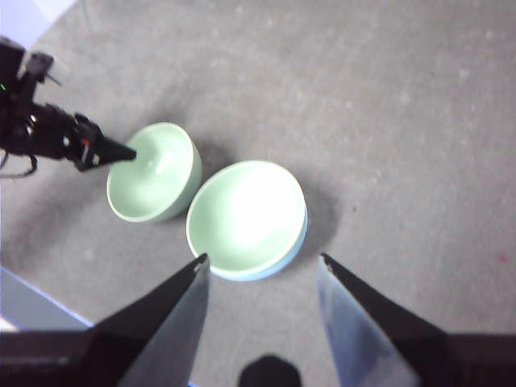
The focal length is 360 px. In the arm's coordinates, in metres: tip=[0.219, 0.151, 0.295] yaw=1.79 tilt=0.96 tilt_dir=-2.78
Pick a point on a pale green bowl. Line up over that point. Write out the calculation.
Pale green bowl: at (151, 187)
Spot straight below the gripper: (313, 370)
Gap right in the image: about -0.210 m
Gap up in the image: about 0.230 m
Image right, in the arm's axes = (cos(yaw), sin(yaw)) = (cos(1.79), sin(1.79)) = (-0.217, 0.976)
Image up, in the arm's axes = (-sin(yaw), cos(yaw)) = (-0.976, -0.217)
Move = gap right * image right + gap up * image up = -0.210 * (-0.217, 0.976) + 0.230 * (-0.976, -0.217) = (-0.179, -0.255) m
Target = tip + move = (0.219, 0.151) + (-0.179, -0.255) = (0.040, -0.104) m
Length of the move = sqrt((-0.179)^2 + (-0.255)^2) = 0.312 m
Lined up before moving (within 0.02 m)? 0.312 >= 0.02, so no
